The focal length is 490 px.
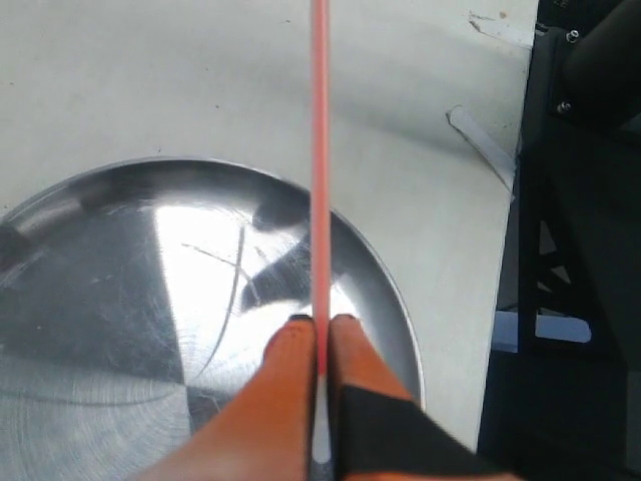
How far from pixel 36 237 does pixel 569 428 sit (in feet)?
1.382

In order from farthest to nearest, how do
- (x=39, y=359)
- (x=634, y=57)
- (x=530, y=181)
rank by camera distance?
(x=530, y=181)
(x=634, y=57)
(x=39, y=359)

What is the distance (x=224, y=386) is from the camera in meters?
0.269

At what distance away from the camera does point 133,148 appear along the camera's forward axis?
1.013 feet

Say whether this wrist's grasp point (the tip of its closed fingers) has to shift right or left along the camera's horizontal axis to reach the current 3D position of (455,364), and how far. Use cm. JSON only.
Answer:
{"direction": "right", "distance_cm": 8.1}

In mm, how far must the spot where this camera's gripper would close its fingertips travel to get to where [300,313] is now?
174

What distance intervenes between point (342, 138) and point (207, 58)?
0.354 ft

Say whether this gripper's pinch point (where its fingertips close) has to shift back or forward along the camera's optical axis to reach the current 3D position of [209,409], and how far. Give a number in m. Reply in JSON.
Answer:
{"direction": "forward", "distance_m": 0.143}

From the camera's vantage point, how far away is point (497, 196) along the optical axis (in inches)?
13.63

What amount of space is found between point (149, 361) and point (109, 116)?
154mm

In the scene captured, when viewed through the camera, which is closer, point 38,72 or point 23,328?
point 23,328

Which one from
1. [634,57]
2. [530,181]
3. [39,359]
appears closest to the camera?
[39,359]

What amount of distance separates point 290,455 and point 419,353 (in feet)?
0.763

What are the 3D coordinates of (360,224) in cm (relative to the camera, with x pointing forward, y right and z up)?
(32.0, 2.7, -0.5)

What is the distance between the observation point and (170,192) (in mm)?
297

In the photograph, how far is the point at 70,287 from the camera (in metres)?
0.273

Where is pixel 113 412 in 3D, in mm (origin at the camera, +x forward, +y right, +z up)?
(254, -105, -99)

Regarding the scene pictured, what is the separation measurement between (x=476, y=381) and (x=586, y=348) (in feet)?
0.585

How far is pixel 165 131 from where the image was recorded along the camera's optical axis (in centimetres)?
31.7

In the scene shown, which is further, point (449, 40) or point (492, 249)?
point (449, 40)

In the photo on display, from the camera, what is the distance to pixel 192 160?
29.7 cm

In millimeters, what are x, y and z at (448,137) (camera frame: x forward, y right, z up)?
(356, 93, 58)

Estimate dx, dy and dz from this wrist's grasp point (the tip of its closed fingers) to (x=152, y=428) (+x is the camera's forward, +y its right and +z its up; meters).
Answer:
(0.135, -0.087, -0.076)

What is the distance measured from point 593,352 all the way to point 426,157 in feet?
0.744

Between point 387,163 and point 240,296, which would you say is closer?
point 240,296

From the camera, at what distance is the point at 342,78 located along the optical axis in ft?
1.171

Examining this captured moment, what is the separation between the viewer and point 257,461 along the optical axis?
0.061 m
